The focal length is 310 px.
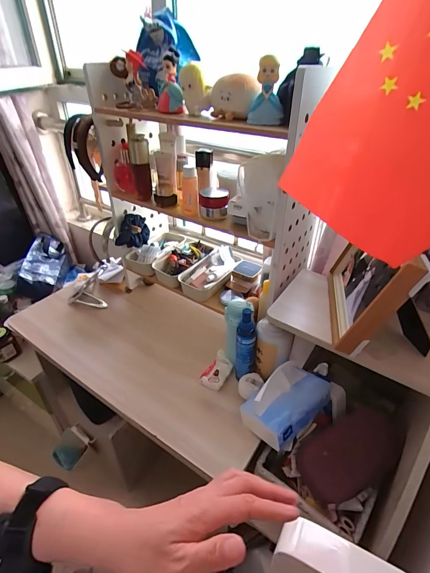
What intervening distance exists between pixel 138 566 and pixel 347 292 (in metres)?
0.539

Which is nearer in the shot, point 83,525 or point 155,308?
point 83,525

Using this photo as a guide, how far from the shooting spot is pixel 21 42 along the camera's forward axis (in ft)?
3.887

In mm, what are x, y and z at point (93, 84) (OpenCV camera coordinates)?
(-278, -461, 717)

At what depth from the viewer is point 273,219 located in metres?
0.609

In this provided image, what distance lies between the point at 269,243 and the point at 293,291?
129 millimetres

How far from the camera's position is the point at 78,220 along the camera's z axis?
153.3cm

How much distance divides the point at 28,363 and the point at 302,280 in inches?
38.18

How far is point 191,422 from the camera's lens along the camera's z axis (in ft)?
2.178

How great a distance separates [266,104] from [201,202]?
0.232 meters

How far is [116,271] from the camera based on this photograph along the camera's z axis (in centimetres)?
105.0

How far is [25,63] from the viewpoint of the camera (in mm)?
1173

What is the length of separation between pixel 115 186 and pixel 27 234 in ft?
4.671

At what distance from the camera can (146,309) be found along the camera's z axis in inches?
38.97

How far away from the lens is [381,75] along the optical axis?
0.219m

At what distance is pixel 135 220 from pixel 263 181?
1.537 feet

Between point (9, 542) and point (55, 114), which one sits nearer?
point (9, 542)

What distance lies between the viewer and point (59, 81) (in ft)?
4.440

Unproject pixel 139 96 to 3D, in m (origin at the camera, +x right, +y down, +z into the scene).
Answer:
(-0.164, -0.415, 0.684)

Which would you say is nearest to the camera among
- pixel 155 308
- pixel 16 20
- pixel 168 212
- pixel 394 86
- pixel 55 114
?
pixel 394 86

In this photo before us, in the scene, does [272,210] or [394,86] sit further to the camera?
[272,210]

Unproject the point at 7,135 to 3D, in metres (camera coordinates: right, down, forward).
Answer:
(-0.758, -0.552, 1.144)

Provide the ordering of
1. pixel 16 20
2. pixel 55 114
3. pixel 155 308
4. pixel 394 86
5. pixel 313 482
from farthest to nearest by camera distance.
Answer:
pixel 55 114, pixel 16 20, pixel 155 308, pixel 313 482, pixel 394 86
